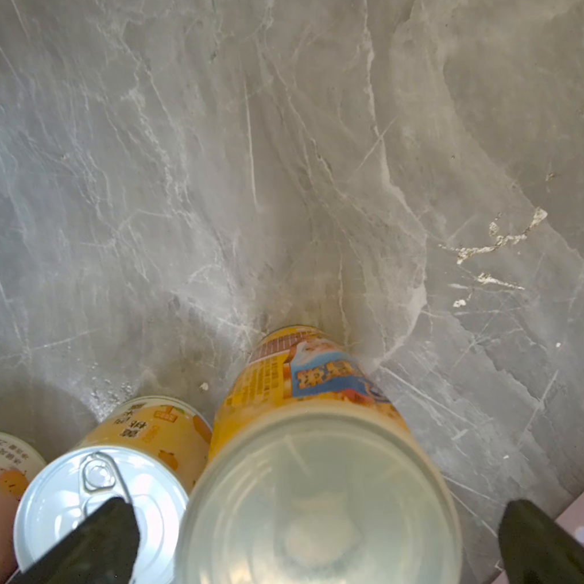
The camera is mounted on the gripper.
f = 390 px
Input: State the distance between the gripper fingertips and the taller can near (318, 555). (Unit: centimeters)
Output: 1.1
